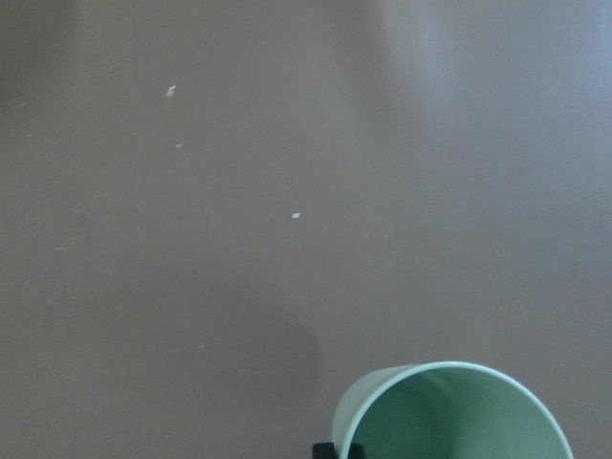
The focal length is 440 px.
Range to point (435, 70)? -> About 31.1 cm.
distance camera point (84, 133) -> About 26.1 cm.
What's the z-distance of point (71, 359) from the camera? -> About 23.8 cm.
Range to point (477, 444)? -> About 20.3 cm.
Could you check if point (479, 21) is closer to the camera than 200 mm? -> No.
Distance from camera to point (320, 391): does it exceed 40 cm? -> No.
